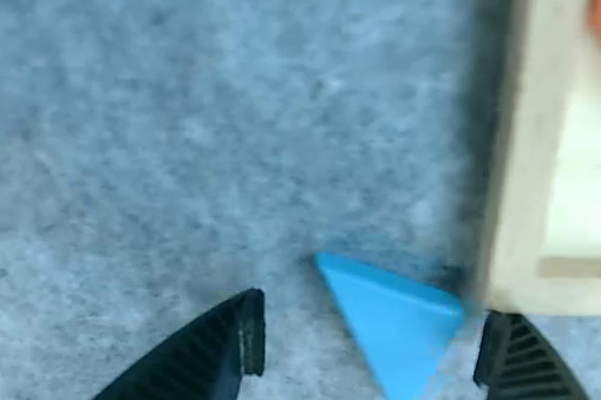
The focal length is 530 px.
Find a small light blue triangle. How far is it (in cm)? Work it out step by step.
Pixel: (398, 320)
Opposite edges: (355, 339), (444, 291)
Size in pixels = √((444 − 355)² + (339 − 291)²) = 101 px
Physical size ≈ 2.2 cm
Distance = focal length × physical size ÷ size in pixels = 530 × 2.2 ÷ 101 = 11.5 cm
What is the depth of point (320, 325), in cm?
12.3
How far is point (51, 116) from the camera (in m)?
0.103
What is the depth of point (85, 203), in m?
0.111
